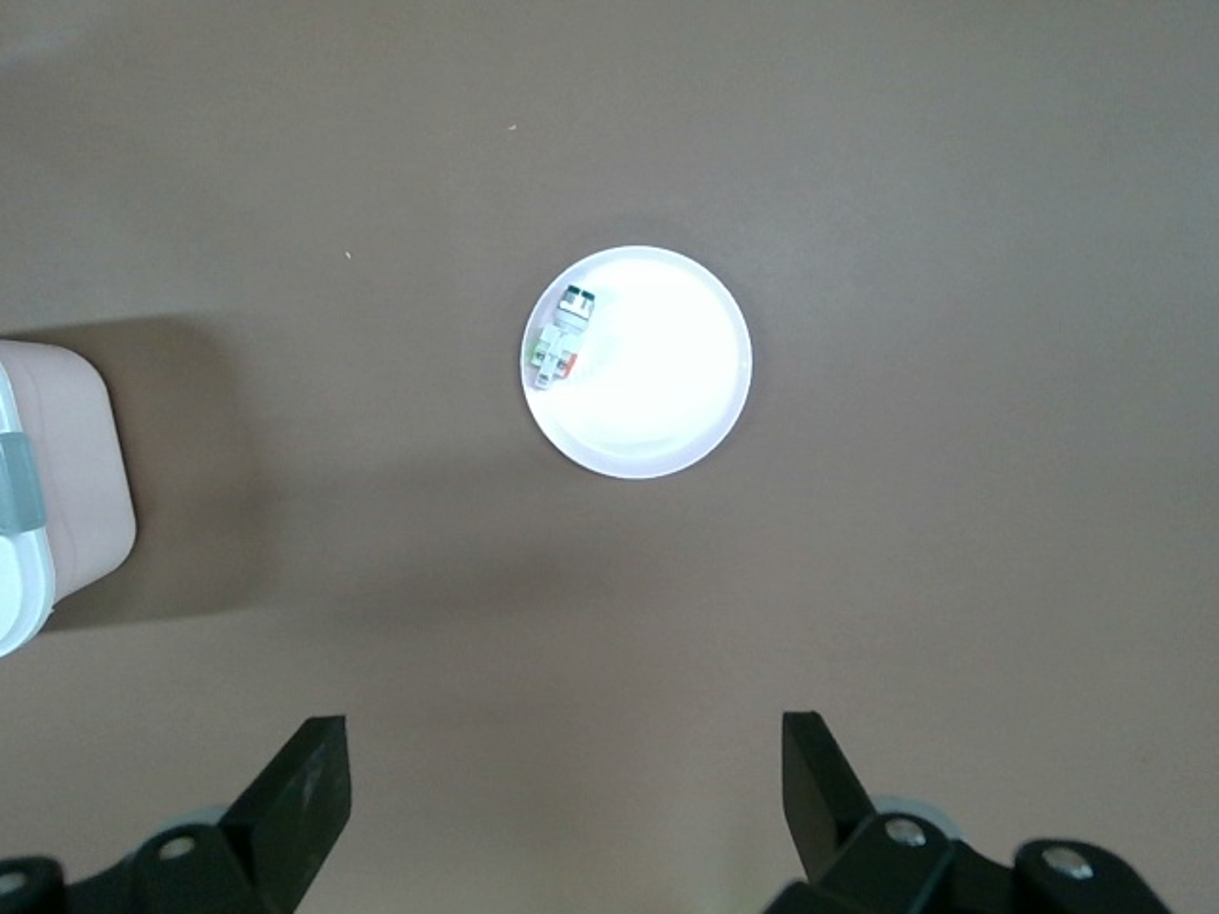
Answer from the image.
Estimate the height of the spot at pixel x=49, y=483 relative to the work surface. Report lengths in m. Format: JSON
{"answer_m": 0.120}
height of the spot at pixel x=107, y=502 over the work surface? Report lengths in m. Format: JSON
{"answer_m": 0.054}
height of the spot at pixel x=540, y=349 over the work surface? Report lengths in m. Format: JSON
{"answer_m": 0.034}
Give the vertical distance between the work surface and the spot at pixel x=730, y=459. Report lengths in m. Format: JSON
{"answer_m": 0.000}
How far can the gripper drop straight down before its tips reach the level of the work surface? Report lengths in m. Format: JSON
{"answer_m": 0.456}
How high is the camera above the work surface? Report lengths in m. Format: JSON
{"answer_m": 0.609}
